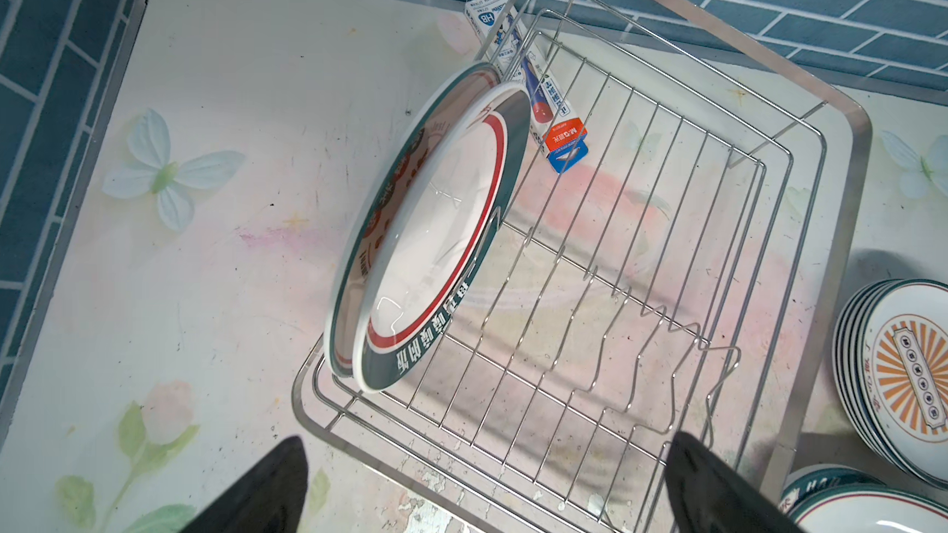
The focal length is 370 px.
**After going 4 inches forward, am I still short of the dish rack seen at (x=642, y=320)?**
yes

**Estimate how far the dish rack seen at (x=642, y=320) sits to the left or right of the gripper tips. (Unit: inches) Round it. Spell it out.**
six inches right

